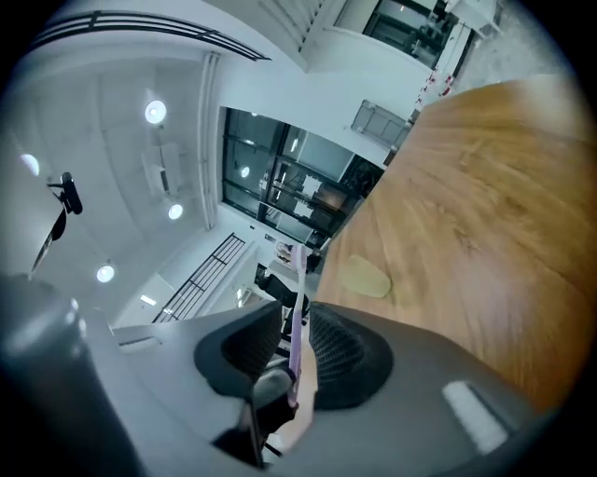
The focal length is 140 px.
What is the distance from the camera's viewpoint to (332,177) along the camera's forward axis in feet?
9.925

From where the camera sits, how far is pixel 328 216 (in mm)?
3632

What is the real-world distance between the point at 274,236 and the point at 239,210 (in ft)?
5.194

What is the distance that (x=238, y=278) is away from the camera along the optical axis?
4.429 metres

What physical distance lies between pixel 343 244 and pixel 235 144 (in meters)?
4.090

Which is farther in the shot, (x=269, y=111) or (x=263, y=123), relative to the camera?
(x=263, y=123)

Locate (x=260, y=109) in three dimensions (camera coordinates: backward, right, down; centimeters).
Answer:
(-226.4, -78.2, -259.4)

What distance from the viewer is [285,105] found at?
6.890ft

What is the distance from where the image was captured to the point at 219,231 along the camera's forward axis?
4966 mm

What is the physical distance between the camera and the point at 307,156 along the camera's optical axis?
291.7cm

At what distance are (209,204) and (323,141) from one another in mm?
3997

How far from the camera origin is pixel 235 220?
4636 millimetres

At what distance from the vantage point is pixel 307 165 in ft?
10.010

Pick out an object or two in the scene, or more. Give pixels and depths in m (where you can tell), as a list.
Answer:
- toothbrush (298, 304)
- pale yellow translucent cup (364, 279): 0.264 m

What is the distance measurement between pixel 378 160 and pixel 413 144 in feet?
7.876

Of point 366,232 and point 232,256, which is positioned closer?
point 366,232

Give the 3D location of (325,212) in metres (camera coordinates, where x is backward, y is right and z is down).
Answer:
(-3.600, 0.680, -0.596)

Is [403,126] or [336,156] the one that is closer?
[403,126]
